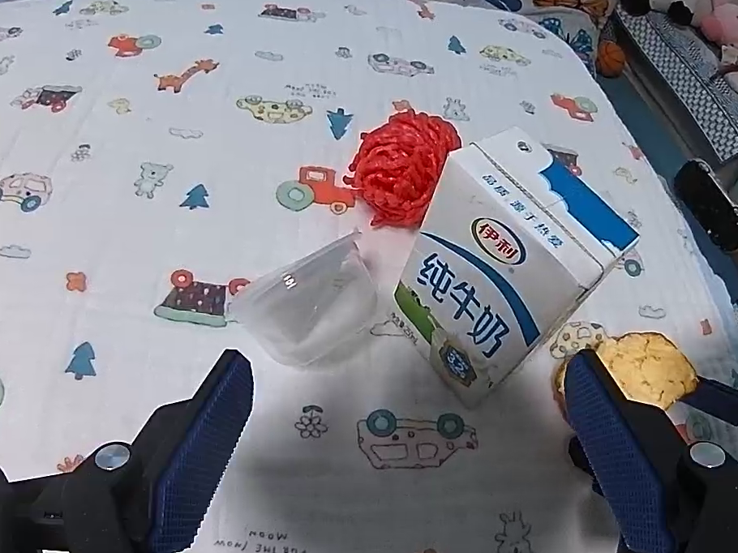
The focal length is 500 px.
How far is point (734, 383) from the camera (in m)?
0.252
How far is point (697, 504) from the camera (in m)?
0.062
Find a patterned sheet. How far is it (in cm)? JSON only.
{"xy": [16, 214], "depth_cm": 22.1}
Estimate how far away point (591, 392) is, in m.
0.099
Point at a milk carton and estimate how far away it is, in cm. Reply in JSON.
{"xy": [517, 240], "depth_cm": 15.5}
